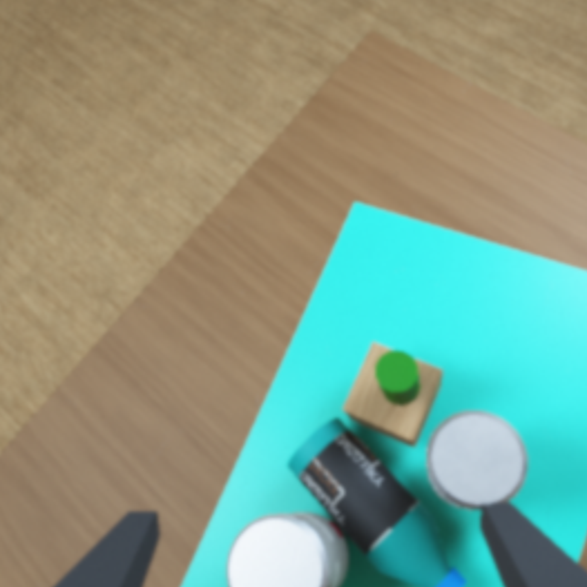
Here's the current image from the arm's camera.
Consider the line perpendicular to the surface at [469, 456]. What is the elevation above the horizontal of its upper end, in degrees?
90
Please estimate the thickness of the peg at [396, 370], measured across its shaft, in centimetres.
3.1
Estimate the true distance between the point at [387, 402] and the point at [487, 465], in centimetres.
10.4
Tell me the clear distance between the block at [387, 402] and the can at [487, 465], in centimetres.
1.3
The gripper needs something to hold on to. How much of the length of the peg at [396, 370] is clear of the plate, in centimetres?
6.1
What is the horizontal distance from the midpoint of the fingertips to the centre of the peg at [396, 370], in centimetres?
9.3
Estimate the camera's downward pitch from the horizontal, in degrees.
66
